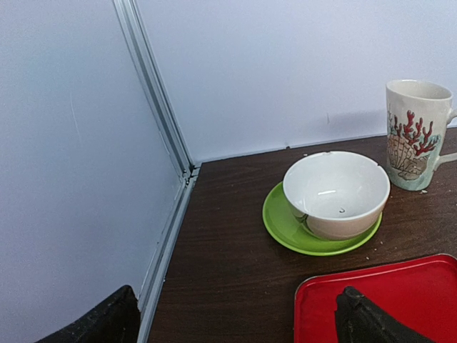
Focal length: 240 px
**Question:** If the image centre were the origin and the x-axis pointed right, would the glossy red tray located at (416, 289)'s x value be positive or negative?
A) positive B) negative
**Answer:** A

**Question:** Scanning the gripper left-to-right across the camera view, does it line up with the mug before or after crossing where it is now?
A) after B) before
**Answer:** A

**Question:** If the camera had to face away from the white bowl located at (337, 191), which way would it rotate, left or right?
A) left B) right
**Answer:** A

